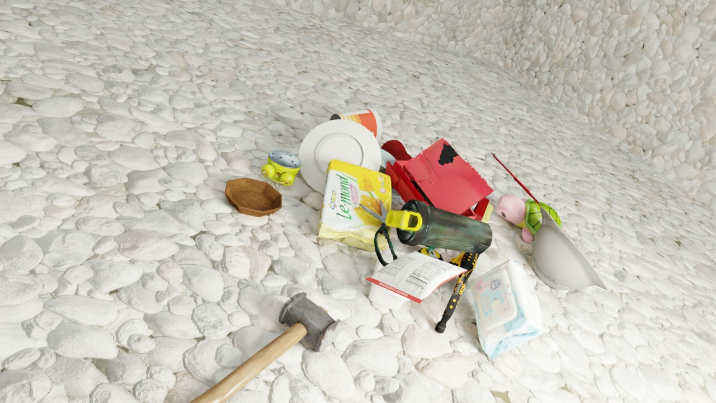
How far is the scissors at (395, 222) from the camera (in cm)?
108.4
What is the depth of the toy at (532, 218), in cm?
149.3
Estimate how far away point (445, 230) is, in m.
1.031
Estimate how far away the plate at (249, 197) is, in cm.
112.1
